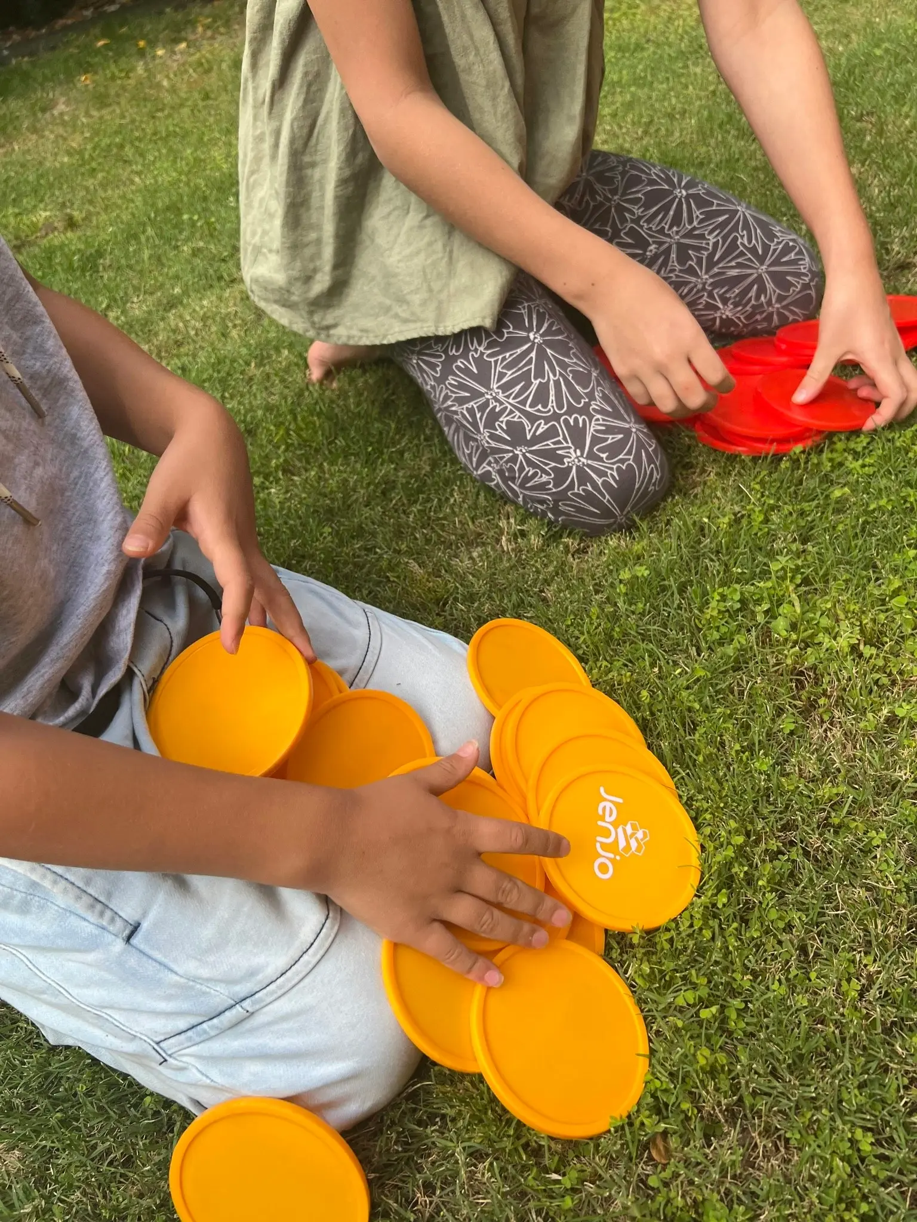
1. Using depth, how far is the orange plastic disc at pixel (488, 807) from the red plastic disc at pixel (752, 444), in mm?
The straight-line distance between the orange plastic disc at pixel (488, 807) and the red plastic disc at pixel (752, 444) is 407 mm.
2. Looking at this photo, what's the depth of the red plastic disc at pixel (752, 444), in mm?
The red plastic disc at pixel (752, 444) lies at roughly 1092 mm from the camera.
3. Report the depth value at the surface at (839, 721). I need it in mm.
From where the picture was taken, the surface at (839, 721) is about 904 mm away.
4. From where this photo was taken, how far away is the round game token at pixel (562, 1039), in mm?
From the viewpoint of this photo, the round game token at pixel (562, 1039) is 792 mm away.
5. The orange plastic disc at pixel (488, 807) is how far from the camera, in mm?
The camera's distance to the orange plastic disc at pixel (488, 807) comes out to 869 mm.
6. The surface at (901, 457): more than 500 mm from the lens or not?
Yes
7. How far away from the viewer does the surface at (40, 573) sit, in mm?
Seen from the camera, the surface at (40, 573) lies at a depth of 822 mm.
